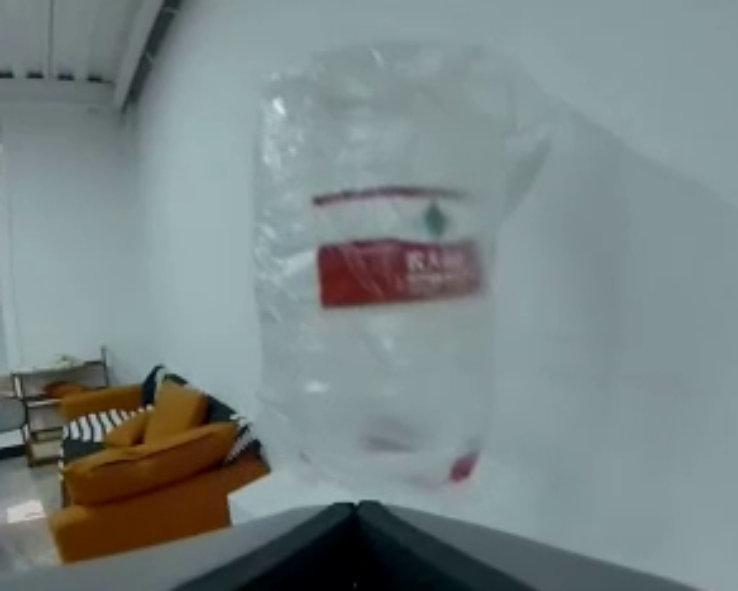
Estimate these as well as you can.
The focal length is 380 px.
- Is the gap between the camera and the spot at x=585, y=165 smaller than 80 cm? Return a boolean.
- True
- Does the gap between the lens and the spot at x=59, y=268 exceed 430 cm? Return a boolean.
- False
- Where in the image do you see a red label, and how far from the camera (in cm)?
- x=403, y=276, 32 cm
